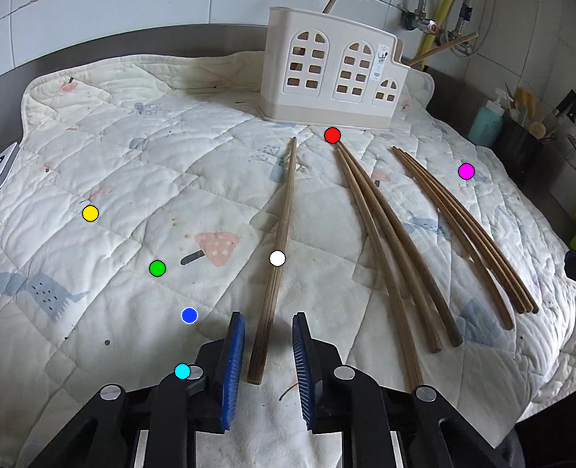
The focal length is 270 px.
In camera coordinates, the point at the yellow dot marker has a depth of 16.0 centimetres.
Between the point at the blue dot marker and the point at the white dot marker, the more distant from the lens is the point at the white dot marker.
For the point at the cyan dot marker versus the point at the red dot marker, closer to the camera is the point at the cyan dot marker.
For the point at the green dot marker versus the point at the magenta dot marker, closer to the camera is the point at the green dot marker.
